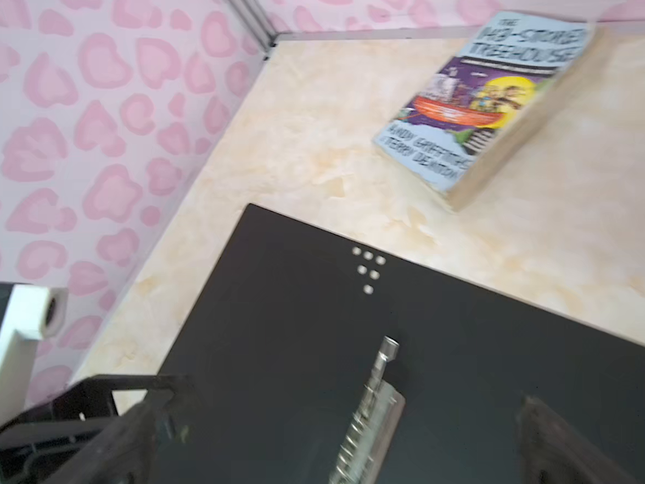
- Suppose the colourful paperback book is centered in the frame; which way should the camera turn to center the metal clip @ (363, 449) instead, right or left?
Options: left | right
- left
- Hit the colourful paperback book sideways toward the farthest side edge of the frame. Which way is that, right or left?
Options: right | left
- left
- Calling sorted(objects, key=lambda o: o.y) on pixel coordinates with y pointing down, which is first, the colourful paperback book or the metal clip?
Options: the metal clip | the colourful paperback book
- the colourful paperback book
